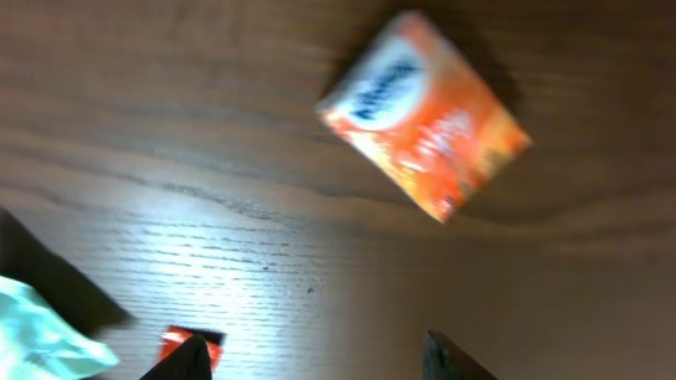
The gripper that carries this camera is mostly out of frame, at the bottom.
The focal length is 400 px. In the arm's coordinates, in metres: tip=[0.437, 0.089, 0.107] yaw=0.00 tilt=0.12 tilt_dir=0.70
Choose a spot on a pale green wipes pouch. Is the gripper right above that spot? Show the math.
Pale green wipes pouch: at (3, 354)
Where the gripper would land: (290, 211)
Error right in the image ≈ -0.140 m
Error up in the image ≈ -0.061 m
Image right, in the arm's axes = (cos(yaw), sin(yaw)) = (cos(0.00), sin(0.00)) = (1.000, 0.000)
Image up, in the arm's axes = (-sin(yaw), cos(yaw)) = (0.000, 1.000)
Move = error right × image right + error up × image up = -0.140 × (1.000, 0.000) + (-0.061) × (0.000, 1.000) = (-0.140, -0.061) m
Goal = tip + move = (0.437, 0.089) + (-0.140, -0.061) = (0.297, 0.028) m
Distance to move = √((-0.140)² + (-0.061)²) = 0.153 m
Lined up (within 0.02 m)? 0.153 ≥ 0.02, so no
